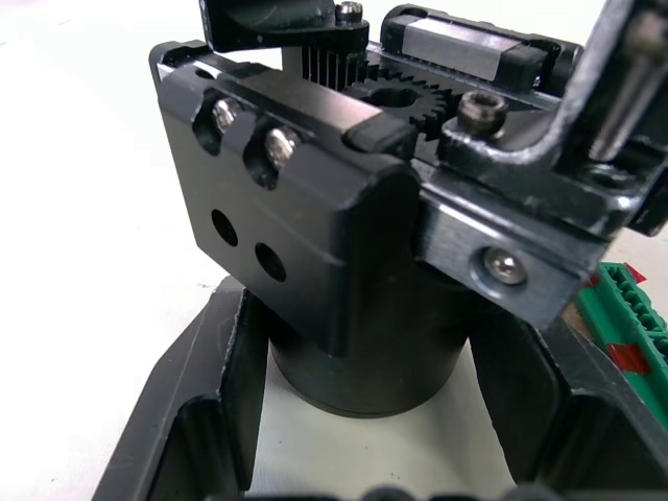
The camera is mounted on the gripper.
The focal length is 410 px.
**The surface at [27, 291] nearer to the lens than the surface at [246, 94]? Answer in JSON.**
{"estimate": false}

**What's the distance to the surface at [357, 58] from the camera position? (in inches) Answer in JSON.**
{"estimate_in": 2.8}

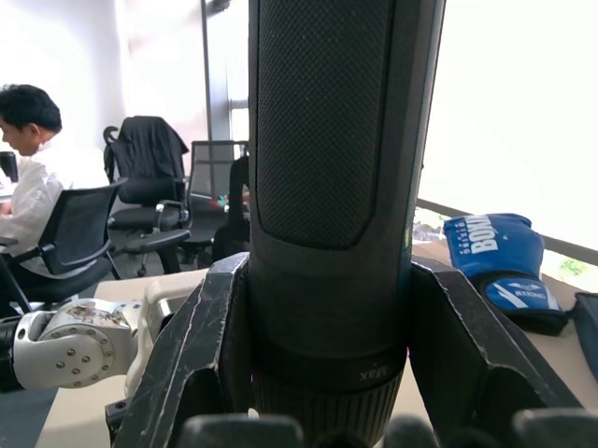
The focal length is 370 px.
**The surface at [367, 431] nearer to the lens than the surface at [362, 172]? Answer in JSON.**
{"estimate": false}

**What's the distance to the surface at [319, 123] from the camera position? (in inches) Answer in JSON.**
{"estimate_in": 2.4}

